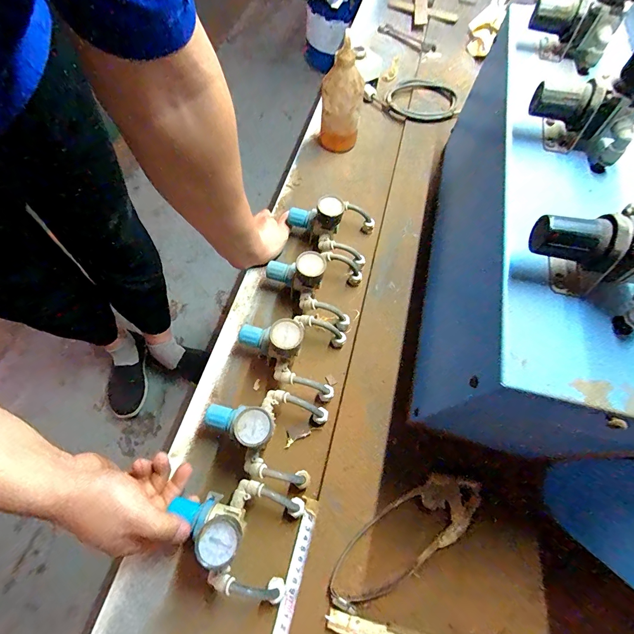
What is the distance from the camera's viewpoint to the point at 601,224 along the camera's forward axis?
22.3 cm

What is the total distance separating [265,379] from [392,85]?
2.274ft

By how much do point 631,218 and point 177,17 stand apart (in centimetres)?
33.2

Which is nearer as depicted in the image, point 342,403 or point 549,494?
point 549,494

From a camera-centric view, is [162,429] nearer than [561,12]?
No

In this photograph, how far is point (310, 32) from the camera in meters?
1.55

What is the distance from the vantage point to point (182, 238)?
116.6 centimetres

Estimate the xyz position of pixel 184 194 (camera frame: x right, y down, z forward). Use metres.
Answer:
(-0.137, -0.126, 0.336)

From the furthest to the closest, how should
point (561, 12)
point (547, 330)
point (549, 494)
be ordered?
point (561, 12), point (549, 494), point (547, 330)

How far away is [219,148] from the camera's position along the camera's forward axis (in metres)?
0.32

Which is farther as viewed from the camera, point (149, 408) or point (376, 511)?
point (149, 408)

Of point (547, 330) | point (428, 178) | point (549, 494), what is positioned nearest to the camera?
point (547, 330)

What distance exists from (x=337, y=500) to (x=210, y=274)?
3.032 ft

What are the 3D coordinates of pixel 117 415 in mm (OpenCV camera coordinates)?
(-561, 277, 913)

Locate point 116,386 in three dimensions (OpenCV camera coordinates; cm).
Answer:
(-57.8, 20.1, 93.7)

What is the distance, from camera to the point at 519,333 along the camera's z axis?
240mm

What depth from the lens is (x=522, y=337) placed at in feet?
0.78

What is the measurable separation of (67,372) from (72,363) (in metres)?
0.03

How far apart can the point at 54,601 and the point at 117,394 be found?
1.562 feet

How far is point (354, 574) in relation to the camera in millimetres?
351

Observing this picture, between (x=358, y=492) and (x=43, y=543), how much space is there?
0.90 metres

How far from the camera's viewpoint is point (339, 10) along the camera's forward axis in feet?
4.70

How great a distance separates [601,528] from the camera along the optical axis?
0.989ft
